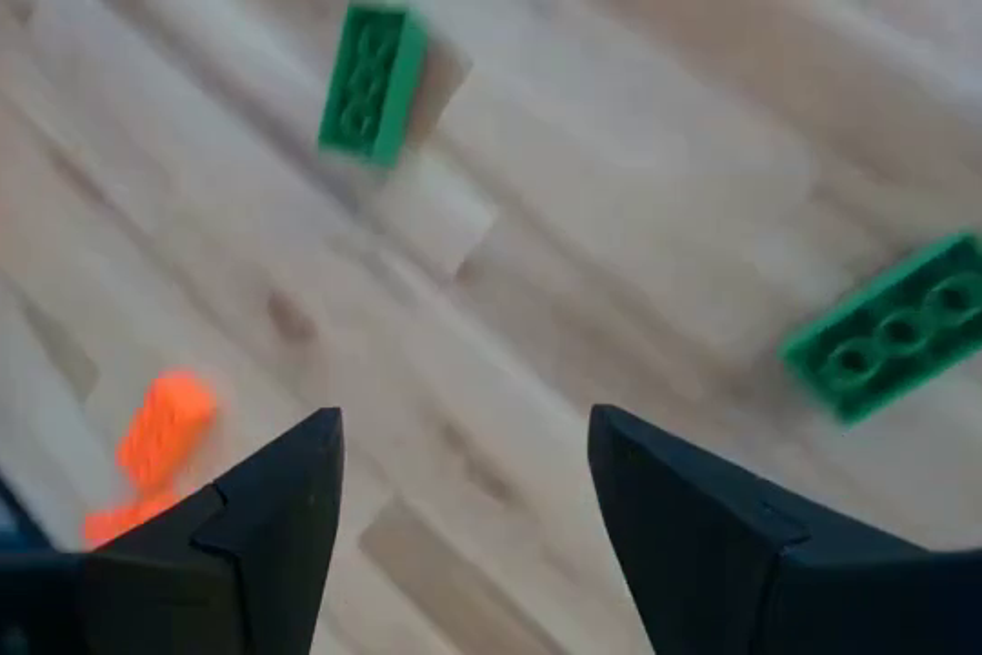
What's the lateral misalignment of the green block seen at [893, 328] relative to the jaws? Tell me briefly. From here, 14.6 cm to the right.
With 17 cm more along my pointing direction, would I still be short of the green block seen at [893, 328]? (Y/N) N
